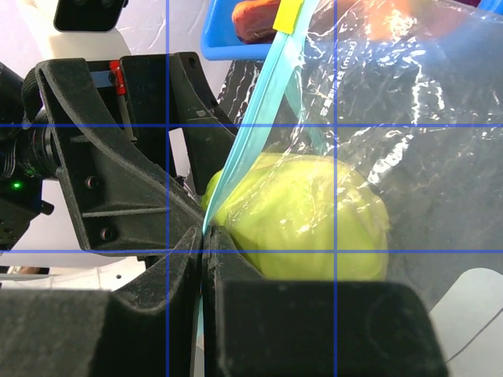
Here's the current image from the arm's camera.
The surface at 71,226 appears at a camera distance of 26.9 in.
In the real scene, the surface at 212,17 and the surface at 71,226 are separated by 19.6 in, point to point.
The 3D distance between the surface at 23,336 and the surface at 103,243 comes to 6.3 in.
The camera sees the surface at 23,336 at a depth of 1.1 in.
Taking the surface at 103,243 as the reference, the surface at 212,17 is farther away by 12.2 in.
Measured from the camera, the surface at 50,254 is 26.9 in away.
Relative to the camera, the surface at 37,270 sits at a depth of 25.7 in.
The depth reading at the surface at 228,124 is 8.9 in.
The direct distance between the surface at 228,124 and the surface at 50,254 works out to 25.2 in.
